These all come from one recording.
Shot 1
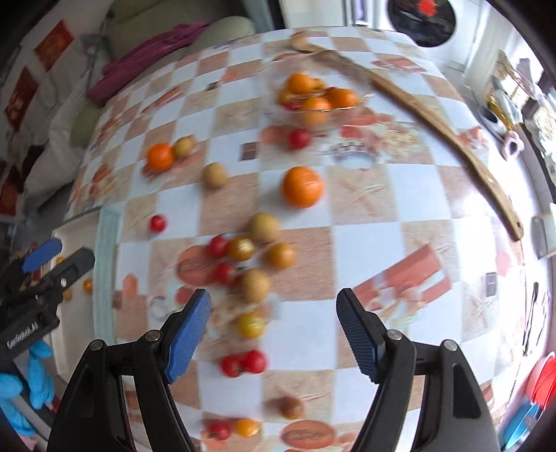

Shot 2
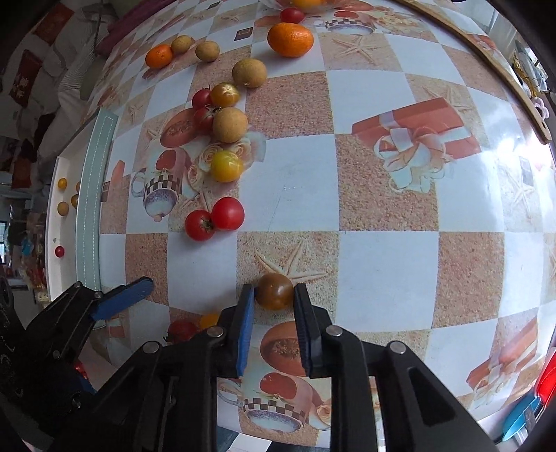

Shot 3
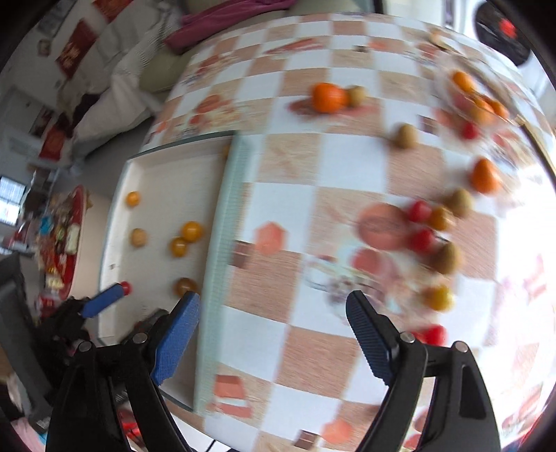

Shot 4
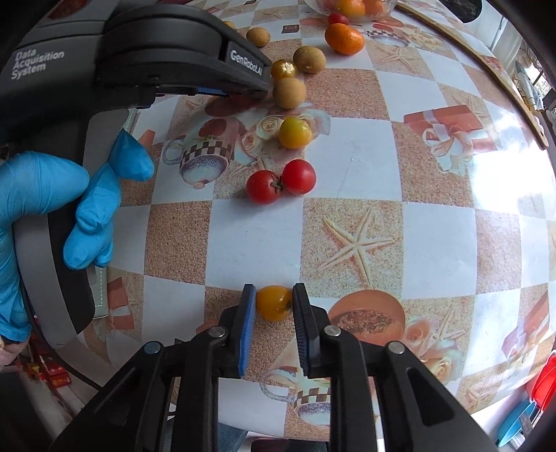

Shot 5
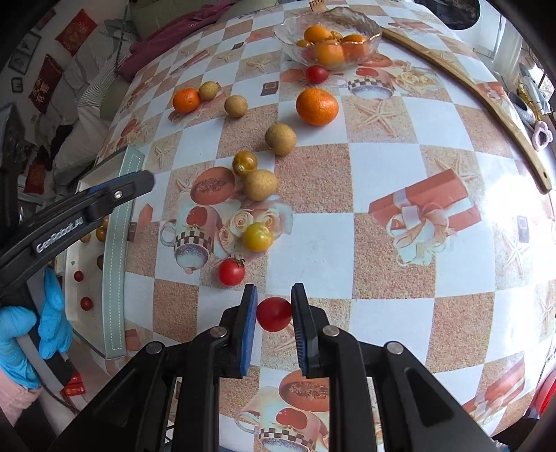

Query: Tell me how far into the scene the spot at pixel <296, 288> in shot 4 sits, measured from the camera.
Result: 11.4 cm
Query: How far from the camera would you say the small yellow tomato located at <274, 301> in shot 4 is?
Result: 11.7 cm
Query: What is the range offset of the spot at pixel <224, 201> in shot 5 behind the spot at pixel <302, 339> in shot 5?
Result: 11.9 cm
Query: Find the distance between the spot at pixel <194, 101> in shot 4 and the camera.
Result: 17.1 cm
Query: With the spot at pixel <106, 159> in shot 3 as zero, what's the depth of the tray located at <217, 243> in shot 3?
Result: -132.1 cm
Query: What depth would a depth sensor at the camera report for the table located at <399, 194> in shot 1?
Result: 17.9 cm
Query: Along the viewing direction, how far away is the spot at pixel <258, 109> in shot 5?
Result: 20.4 cm
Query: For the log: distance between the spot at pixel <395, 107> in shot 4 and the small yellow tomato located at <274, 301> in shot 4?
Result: 16.8 cm
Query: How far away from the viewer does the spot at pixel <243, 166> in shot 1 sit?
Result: 22.0 cm
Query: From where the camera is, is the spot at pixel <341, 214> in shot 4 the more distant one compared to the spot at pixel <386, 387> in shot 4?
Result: yes
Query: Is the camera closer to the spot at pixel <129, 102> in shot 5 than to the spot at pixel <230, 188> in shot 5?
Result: no
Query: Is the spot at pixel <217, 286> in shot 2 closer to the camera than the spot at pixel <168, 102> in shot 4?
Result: yes
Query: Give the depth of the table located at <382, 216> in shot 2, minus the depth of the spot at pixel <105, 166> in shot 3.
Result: -135.3 cm
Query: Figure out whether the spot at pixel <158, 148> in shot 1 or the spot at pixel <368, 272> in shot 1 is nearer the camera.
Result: the spot at pixel <368, 272> in shot 1
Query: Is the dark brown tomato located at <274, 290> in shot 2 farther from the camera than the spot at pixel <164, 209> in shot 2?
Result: no
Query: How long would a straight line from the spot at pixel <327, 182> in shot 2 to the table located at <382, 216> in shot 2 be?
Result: 4.0 cm
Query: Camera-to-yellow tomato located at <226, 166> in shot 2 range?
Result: 12.8 cm
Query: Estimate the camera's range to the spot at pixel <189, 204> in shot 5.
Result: 20.7 cm
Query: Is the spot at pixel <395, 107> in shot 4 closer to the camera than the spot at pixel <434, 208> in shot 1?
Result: yes
